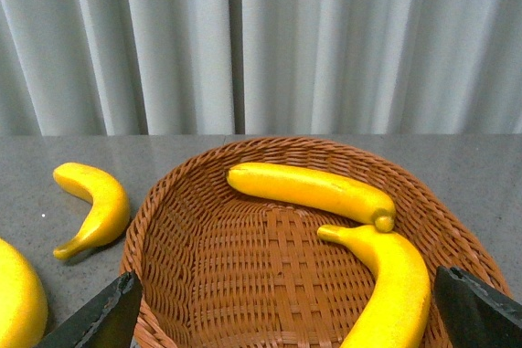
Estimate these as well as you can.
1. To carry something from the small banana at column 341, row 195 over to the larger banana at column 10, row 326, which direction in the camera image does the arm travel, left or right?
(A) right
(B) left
(B)
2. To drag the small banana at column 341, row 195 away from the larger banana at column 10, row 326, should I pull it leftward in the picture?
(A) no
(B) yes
(A)
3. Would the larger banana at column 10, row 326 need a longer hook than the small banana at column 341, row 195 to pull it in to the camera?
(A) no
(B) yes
(A)
